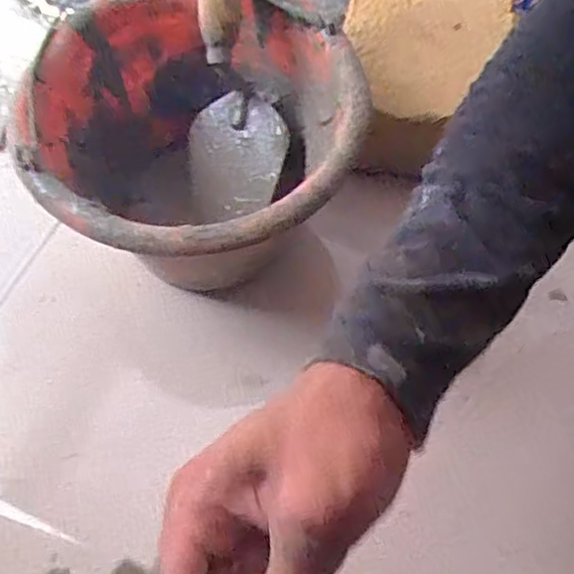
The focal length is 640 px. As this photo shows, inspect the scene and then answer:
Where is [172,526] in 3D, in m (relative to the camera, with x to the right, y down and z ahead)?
(-0.045, 0.094, 0.246)

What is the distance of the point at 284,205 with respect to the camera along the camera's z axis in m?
0.396

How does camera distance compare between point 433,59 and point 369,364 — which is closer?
point 369,364

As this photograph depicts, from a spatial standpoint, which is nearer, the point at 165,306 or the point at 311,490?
the point at 311,490

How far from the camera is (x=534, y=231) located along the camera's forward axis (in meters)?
0.317

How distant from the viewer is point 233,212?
0.524m

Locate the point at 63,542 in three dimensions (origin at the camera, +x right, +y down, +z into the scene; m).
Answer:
(-0.162, 0.185, 0.455)

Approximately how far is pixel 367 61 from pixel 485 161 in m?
0.273

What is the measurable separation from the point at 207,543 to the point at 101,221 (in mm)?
218

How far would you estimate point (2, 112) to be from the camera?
0.628 m

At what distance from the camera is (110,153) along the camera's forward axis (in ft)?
1.783

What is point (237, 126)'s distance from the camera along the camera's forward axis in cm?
51.8

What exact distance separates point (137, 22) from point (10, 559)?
0.409 m

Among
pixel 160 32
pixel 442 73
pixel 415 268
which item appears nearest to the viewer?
pixel 415 268

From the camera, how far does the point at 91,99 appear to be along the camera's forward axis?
1.637ft

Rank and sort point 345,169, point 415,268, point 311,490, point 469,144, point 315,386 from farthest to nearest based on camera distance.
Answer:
1. point 345,169
2. point 469,144
3. point 415,268
4. point 315,386
5. point 311,490

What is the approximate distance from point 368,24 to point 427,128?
11.5 cm

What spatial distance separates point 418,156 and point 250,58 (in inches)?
6.62

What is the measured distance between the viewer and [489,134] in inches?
12.54

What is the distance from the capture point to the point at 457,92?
550 millimetres

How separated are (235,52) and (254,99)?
4.0 cm

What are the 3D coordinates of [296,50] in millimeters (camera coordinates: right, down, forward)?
(7, -181, 489)
